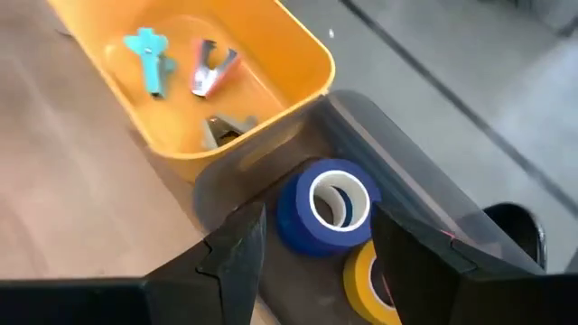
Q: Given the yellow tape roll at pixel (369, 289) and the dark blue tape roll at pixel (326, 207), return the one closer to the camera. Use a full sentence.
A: From the camera's viewpoint, the closer of the yellow tape roll at pixel (369, 289) and the dark blue tape roll at pixel (326, 207) is the yellow tape roll.
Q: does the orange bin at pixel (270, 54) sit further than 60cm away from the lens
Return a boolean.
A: false
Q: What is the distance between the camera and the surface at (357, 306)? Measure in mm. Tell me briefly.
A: The surface at (357, 306) appears at a camera distance of 205mm.
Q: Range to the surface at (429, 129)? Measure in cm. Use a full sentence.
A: In this image, the depth of the surface at (429, 129) is roughly 137.6cm.
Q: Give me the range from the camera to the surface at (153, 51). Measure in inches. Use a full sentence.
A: The range from the camera to the surface at (153, 51) is 9.5in.
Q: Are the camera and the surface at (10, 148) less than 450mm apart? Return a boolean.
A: true
